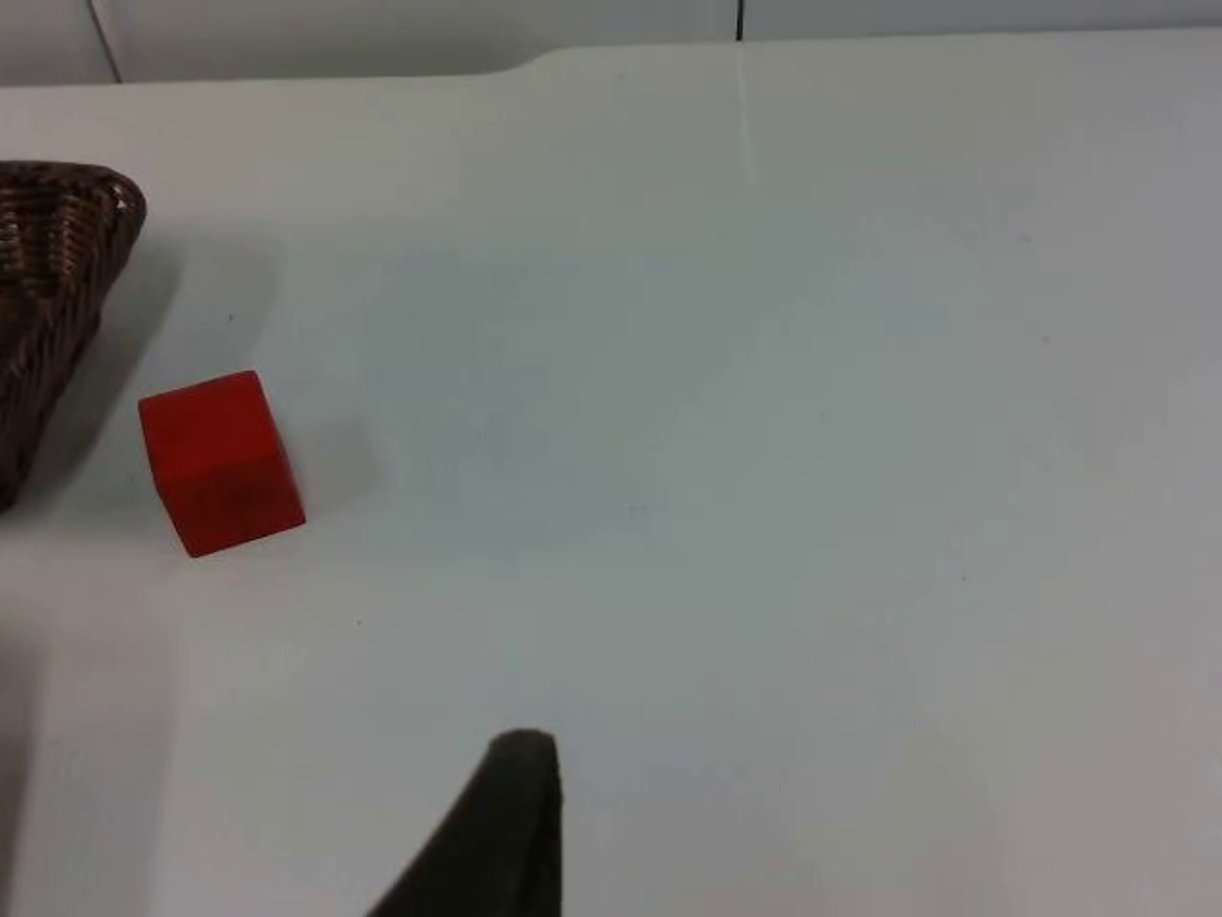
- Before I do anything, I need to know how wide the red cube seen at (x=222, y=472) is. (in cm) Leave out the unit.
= 4.9
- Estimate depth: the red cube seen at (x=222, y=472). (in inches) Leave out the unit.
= 18.0
